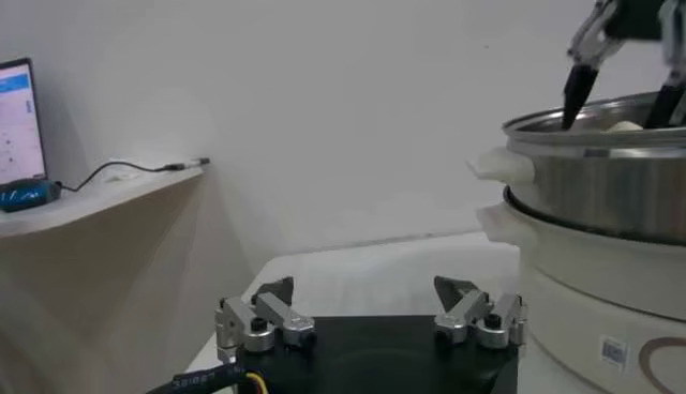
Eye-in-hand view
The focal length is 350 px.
Which has more distance from the camera: the point at (86, 127) or the point at (58, 347)?
A: the point at (86, 127) B: the point at (58, 347)
=> B: the point at (58, 347)
I need to know if the point at (293, 16) is closer than 100 cm to the camera.
A: Yes B: No
=> A: Yes
Please report the distance between the lens and the point at (307, 122).
A: 24.6 cm B: 68.1 cm C: 41.0 cm D: 113.2 cm
=> B: 68.1 cm
